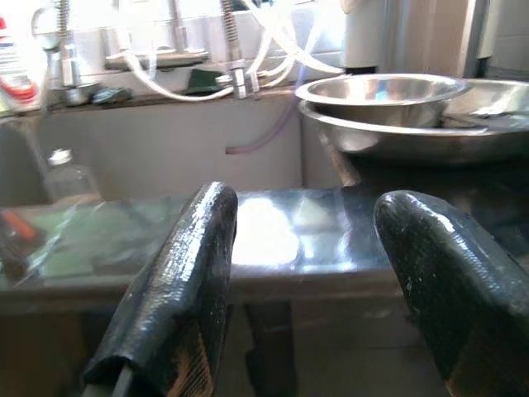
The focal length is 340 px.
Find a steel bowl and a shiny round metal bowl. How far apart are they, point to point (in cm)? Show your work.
Steel bowl: pixel (402, 103), depth ~ 21.7 cm
Shiny round metal bowl: pixel (452, 146), depth ~ 19.3 cm
Offset in the image plane ~ 3.6 cm
Depth offset = 21.7 - 19.3 = 2.4 cm
Total distance = sqrt(offset in the image plane**2 + depth offset**2) = sqrt(3.6**2 + 2.4**2) = 4.3 cm
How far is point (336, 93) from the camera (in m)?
0.30
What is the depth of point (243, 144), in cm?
61.6
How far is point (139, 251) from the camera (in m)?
0.15
